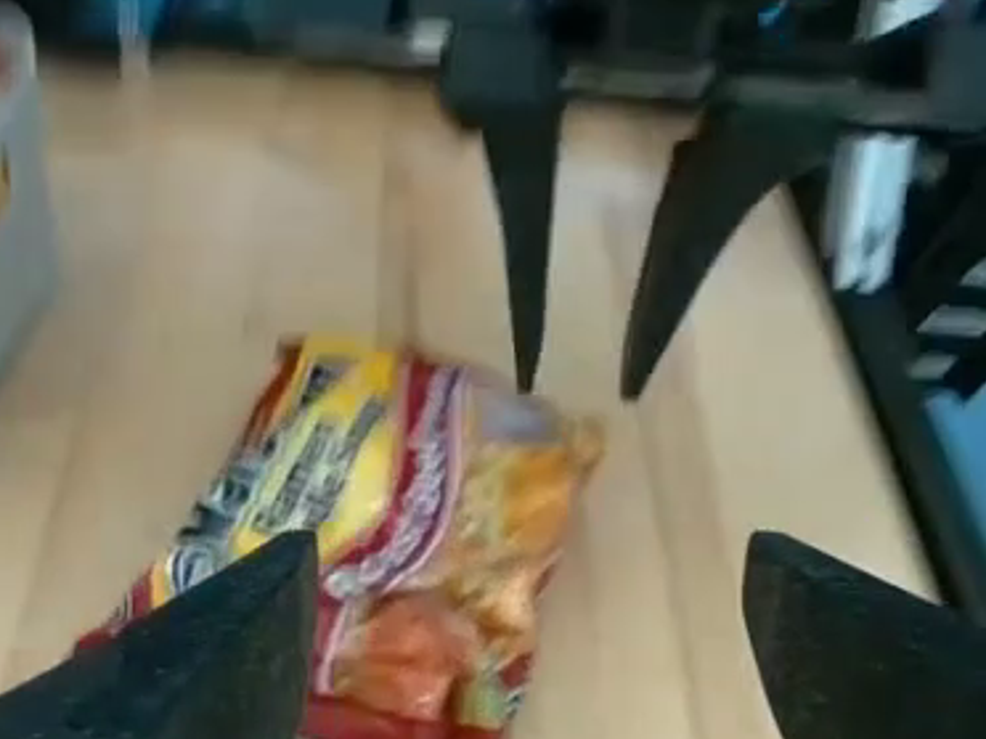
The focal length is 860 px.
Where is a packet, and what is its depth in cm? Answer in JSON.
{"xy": [401, 459], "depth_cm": 23.6}
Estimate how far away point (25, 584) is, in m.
0.239
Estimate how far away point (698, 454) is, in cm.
30.4
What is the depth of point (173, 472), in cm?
26.7
